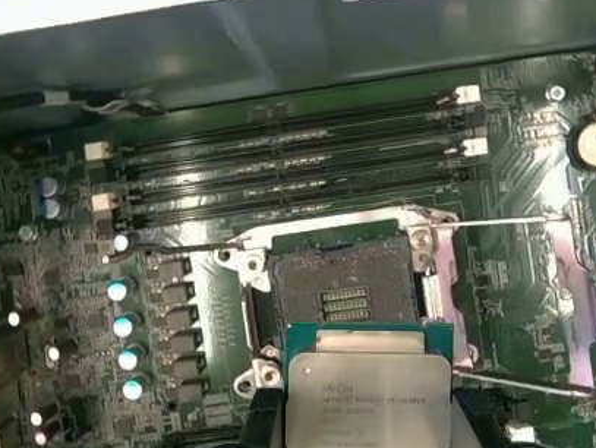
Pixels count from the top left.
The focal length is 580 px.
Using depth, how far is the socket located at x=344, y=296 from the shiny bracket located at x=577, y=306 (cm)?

Around 9.8cm

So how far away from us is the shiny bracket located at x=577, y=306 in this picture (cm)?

Around 23.9cm

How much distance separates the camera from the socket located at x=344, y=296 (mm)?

Around 244mm

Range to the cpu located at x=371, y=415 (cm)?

Around 15.4cm

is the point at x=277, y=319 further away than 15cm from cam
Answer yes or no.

Yes

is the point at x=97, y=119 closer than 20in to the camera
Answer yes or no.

Yes

